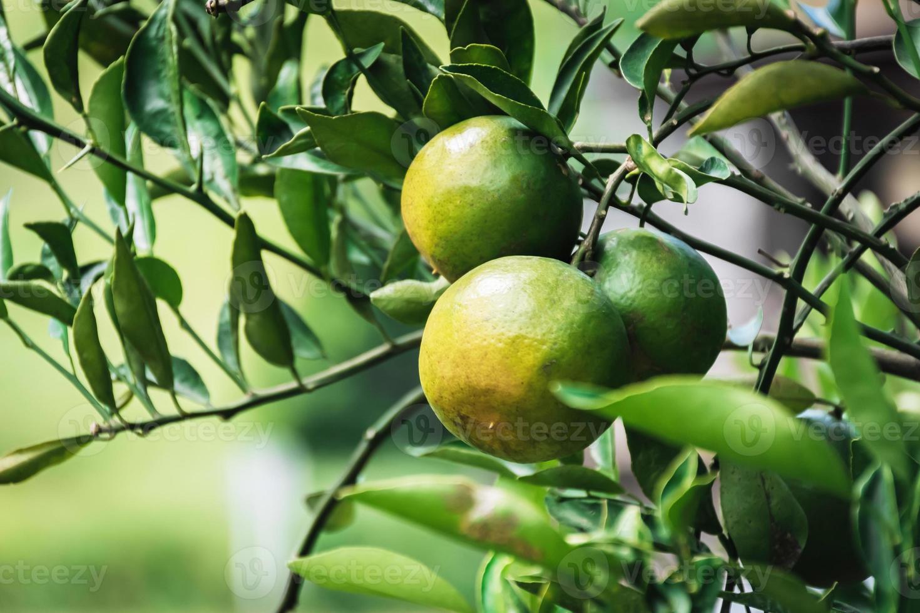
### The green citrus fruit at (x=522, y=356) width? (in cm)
6.5 cm wide.

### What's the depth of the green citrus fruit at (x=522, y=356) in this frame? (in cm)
The depth is 38.9 cm.

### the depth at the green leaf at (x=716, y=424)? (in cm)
Depth: 31.0 cm.

